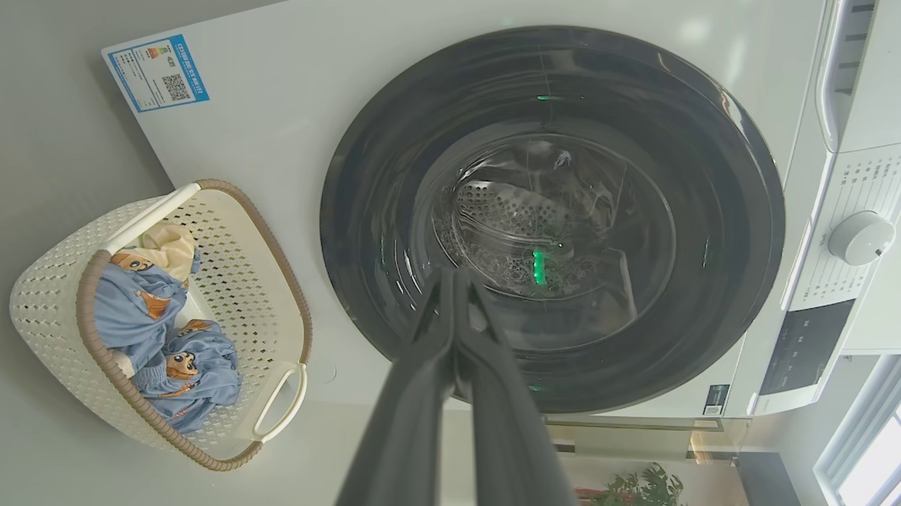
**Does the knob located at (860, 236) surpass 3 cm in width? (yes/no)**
Yes

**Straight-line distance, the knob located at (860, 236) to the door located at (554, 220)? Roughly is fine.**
~29 cm

